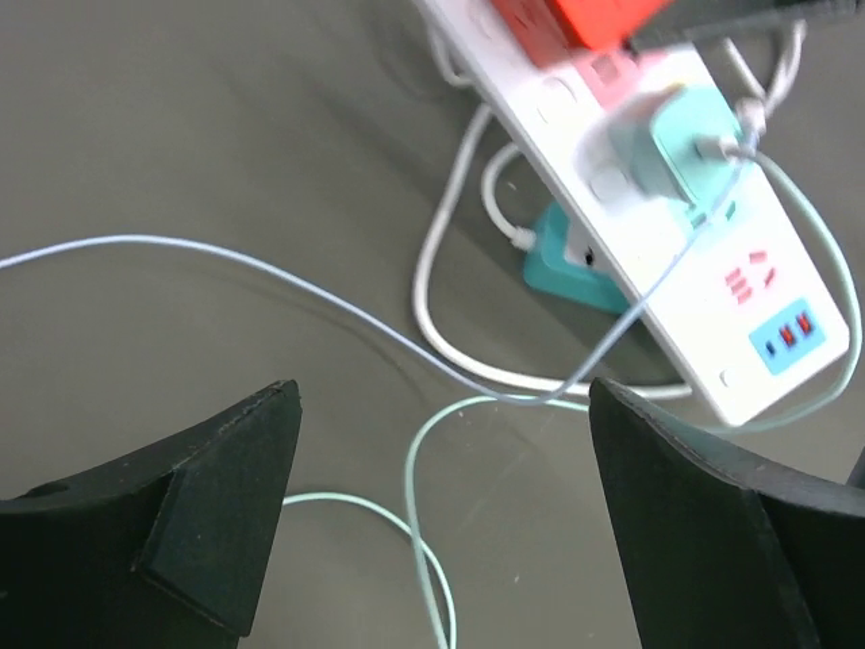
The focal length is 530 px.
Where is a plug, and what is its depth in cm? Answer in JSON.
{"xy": [656, 138], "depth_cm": 18.6}
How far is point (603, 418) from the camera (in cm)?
13.6
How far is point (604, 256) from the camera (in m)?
0.241
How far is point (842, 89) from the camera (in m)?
0.460
